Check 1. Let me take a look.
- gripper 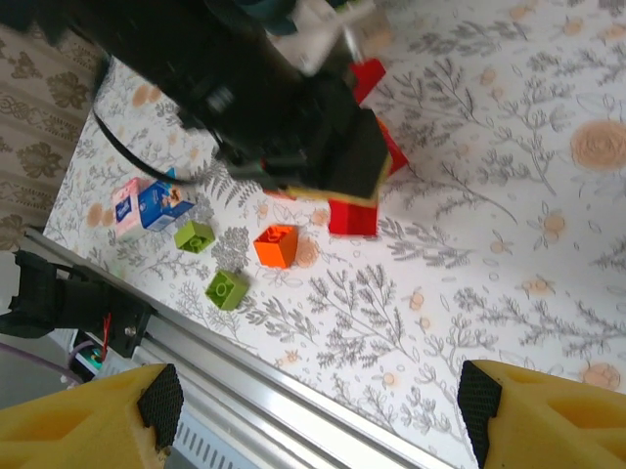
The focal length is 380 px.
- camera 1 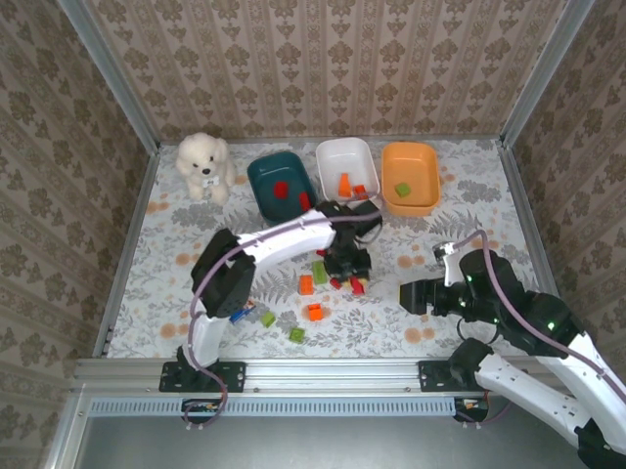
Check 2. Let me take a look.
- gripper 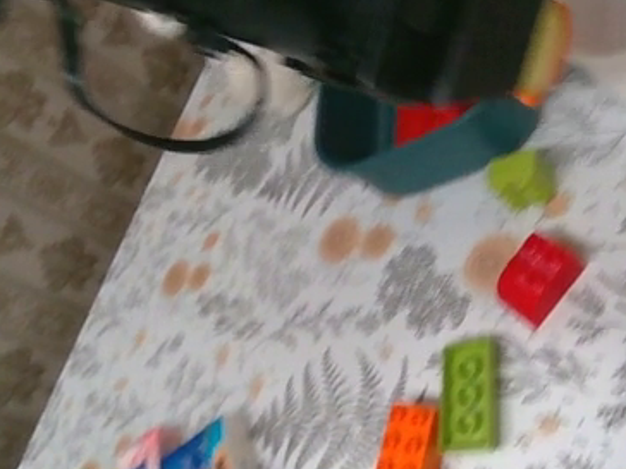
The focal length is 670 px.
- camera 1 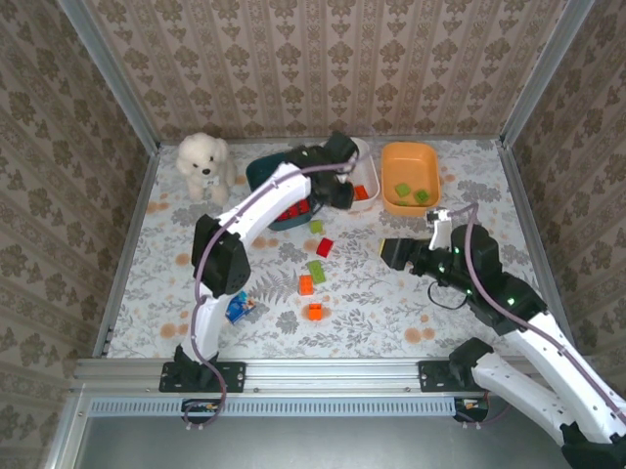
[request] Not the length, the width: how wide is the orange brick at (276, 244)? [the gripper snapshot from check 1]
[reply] About 4.2 cm.
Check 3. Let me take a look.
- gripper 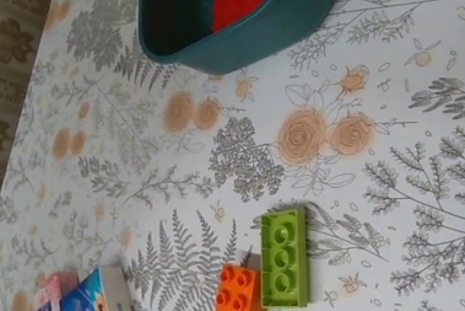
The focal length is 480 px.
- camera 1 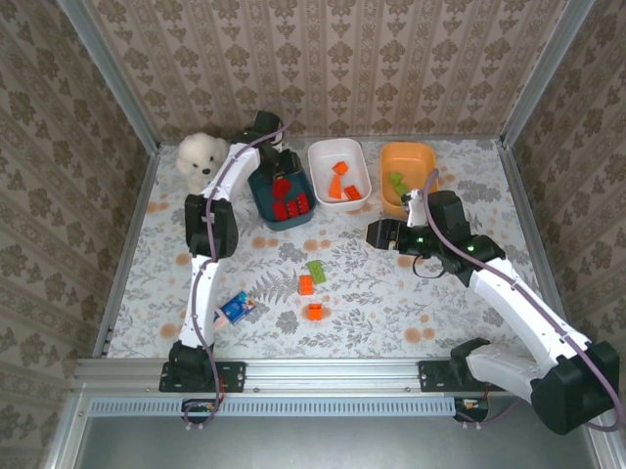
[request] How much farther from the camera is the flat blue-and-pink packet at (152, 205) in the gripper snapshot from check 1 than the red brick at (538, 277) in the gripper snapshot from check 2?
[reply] 10.1 cm.
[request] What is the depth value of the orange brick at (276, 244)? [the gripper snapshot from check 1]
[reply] About 36.2 cm.
